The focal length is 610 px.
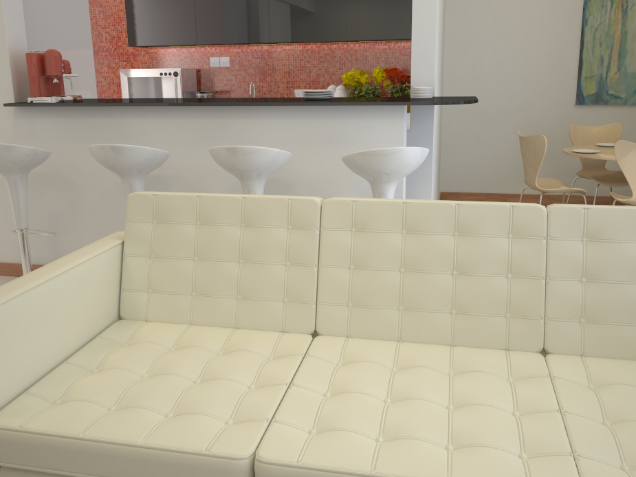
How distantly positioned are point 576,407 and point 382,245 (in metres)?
0.80

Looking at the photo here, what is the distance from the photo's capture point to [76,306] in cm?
212

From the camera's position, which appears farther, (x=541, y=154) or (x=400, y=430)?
(x=541, y=154)

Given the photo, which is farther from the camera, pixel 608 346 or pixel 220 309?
pixel 220 309

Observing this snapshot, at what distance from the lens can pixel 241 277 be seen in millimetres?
2281

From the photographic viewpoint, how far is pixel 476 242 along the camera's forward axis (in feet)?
6.90

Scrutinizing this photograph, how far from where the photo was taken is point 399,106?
344 centimetres

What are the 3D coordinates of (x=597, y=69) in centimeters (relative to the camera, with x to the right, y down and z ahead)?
(276, -167, 595)

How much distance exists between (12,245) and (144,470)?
10.5 ft

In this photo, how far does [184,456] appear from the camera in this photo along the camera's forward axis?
1576 millimetres

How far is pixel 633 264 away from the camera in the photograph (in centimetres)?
199

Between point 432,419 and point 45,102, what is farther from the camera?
point 45,102

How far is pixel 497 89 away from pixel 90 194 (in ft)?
13.8

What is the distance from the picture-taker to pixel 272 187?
374cm

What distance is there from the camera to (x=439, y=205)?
2.13m

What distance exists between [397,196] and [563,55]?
350 cm

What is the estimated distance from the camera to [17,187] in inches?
145

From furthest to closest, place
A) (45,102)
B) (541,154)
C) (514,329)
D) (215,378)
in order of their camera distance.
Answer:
(541,154) > (45,102) > (514,329) > (215,378)

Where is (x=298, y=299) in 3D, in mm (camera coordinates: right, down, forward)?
(-73, 222, 2236)

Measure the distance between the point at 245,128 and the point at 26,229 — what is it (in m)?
1.51

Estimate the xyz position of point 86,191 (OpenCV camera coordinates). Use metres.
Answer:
(-1.53, -0.31, 4.03)

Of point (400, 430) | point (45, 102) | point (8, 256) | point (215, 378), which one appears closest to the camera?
point (400, 430)

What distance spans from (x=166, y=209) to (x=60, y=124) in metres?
2.03
